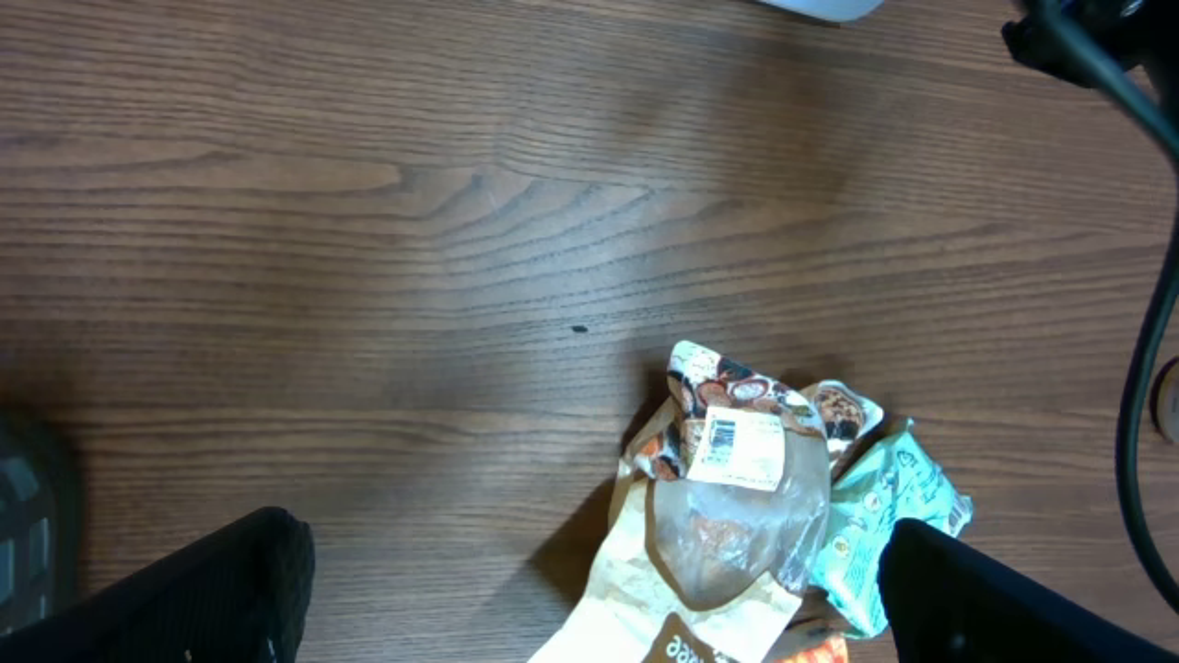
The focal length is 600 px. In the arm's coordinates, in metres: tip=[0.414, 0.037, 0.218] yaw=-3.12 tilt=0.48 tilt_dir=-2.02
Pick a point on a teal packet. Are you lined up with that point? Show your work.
Teal packet: pixel (894, 487)
Spot straight below the gripper: (492, 382)
Offset right in the image ~ 0.231 m
Offset up in the image ~ -0.064 m
Image right, in the arm's axes = (cos(yaw), sin(yaw)) = (cos(-3.12), sin(-3.12)) = (-1.000, -0.022)
Image up, in the arm's axes = (-sin(yaw), cos(yaw)) = (0.022, -1.000)
Move = offset right * image right + offset up * image up = 0.231 * (-1.000, -0.022) + (-0.064) * (0.022, -1.000) = (-0.232, 0.059) m
New position = tip + move = (0.414, 0.037) + (-0.232, 0.059) = (0.182, 0.096) m
Distance to move = sqrt((-0.232)**2 + 0.059**2) = 0.239 m
Lined up (within 0.02 m)? 0.239 >= 0.02, so no
